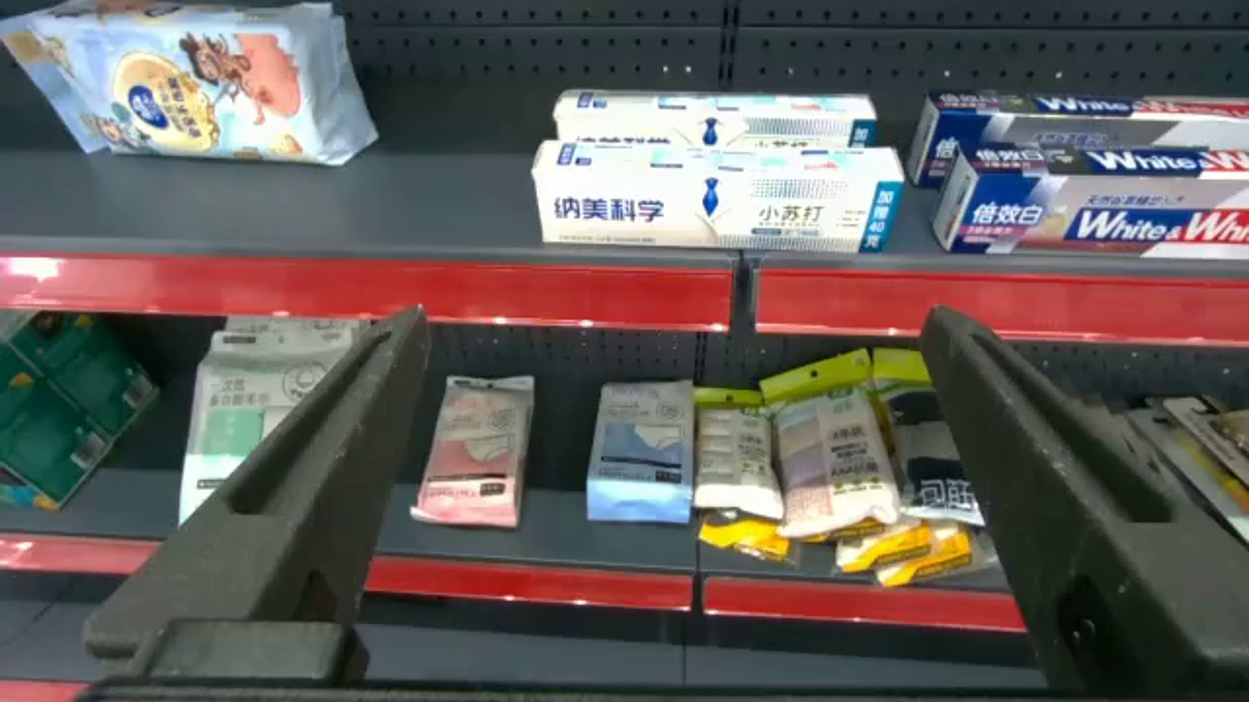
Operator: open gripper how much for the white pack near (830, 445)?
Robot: 0.116 m
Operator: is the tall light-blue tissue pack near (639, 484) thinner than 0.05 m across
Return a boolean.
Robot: False
